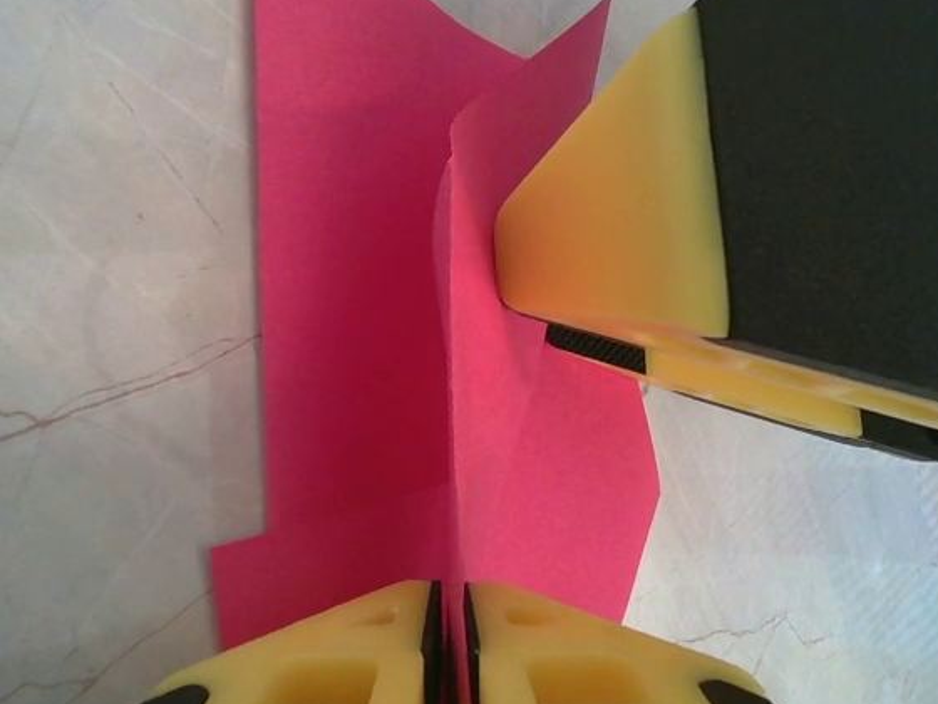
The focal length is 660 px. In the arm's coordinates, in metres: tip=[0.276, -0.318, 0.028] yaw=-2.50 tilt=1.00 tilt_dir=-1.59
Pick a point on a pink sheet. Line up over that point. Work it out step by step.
Pink sheet: at (441, 446)
Where the gripper would land: (398, 610)
Offset right in the image ≈ 0.006 m
Offset up in the image ≈ 0.025 m
Image right, in the arm's axes = (cos(yaw), sin(yaw)) = (cos(-2.50), sin(-2.50)) = (-0.801, -0.598)
Image up, in the arm's axes = (-sin(yaw), cos(yaw)) = (0.598, -0.801)
Move = offset right * image right + offset up * image up = 0.006 * (-0.801, -0.598) + 0.025 * (0.598, -0.801) = (0.010, -0.024) m
New position = tip + move = (0.276, -0.318) + (0.010, -0.024) = (0.286, -0.342) m
Distance to move = sqrt(0.010^2 + (-0.024)^2) = 0.026 m
Lined up already (within 0.02 m)? 0.026 >= 0.02, so no
